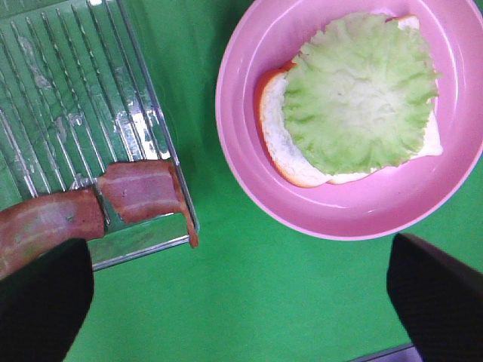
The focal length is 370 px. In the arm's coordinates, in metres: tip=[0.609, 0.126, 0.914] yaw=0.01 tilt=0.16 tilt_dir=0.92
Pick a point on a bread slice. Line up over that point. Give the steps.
Bread slice: at (289, 161)
Spot straight below the gripper: (214, 150)
Error right in the image ≈ 0.055 m
Error up in the image ≈ -0.005 m
Image right, in the arm's axes = (cos(yaw), sin(yaw)) = (cos(0.01), sin(0.01)) = (1.000, 0.010)
Image up, in the arm's axes = (-sin(yaw), cos(yaw)) = (-0.010, 1.000)
Move = error right × image right + error up × image up = 0.055 × (1.000, 0.010) + (-0.005) × (-0.010, 1.000) = (0.055, -0.004) m
Goal = tip + move = (0.609, 0.126) + (0.055, -0.004) = (0.664, 0.122) m
Length of the move = √(0.055² + (-0.004)²) = 0.055 m
Lined up before moving (within 0.02 m)? 0.055 ≥ 0.02, so no
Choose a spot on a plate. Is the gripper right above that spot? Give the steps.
Plate: at (374, 207)
Spot straight below the gripper: (214, 150)
Error right in the image ≈ 0.132 m
Error up in the image ≈ -0.045 m
Image right, in the arm's axes = (cos(yaw), sin(yaw)) = (cos(0.01), sin(0.01)) = (1.000, 0.010)
Image up, in the arm's axes = (-sin(yaw), cos(yaw)) = (-0.010, 1.000)
Move = error right × image right + error up × image up = 0.132 × (1.000, 0.010) + (-0.045) × (-0.010, 1.000) = (0.132, -0.044) m
Goal = tip + move = (0.609, 0.126) + (0.132, -0.044) = (0.741, 0.082) m
Length of the move = √(0.132² + (-0.044)²) = 0.139 m
Lined up (within 0.02 m)? 0.139 ≥ 0.02, so no
